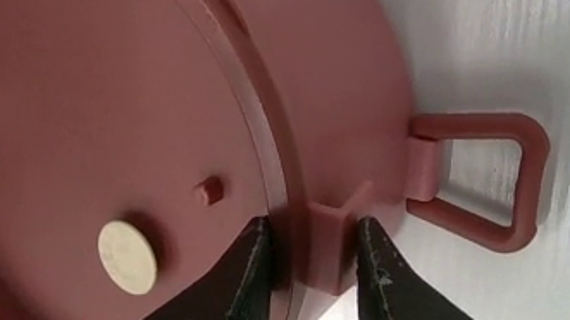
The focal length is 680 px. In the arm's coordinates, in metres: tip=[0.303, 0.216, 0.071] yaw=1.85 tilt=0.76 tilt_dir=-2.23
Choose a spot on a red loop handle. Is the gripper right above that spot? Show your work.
Red loop handle: at (520, 129)
Going straight down, the gripper lands at: (313, 228)
Error right in the picture ~ 0.032 m
Error up in the picture ~ 0.015 m
Picture right, in the arm's axes = (cos(yaw), sin(yaw)) = (cos(1.85), sin(1.85)) = (-0.276, 0.961)
Picture up, in the arm's axes = (-sin(yaw), cos(yaw)) = (-0.961, -0.276)
Move = error right * picture right + error up * picture up = 0.032 * (-0.276, 0.961) + 0.015 * (-0.961, -0.276) = (-0.023, 0.027) m
New position = tip + move = (0.303, 0.216) + (-0.023, 0.027) = (0.280, 0.243) m
Length of the move = sqrt((-0.023)**2 + 0.027**2) = 0.035 m
Lined up (within 0.02 m)? 0.035 >= 0.02, so no
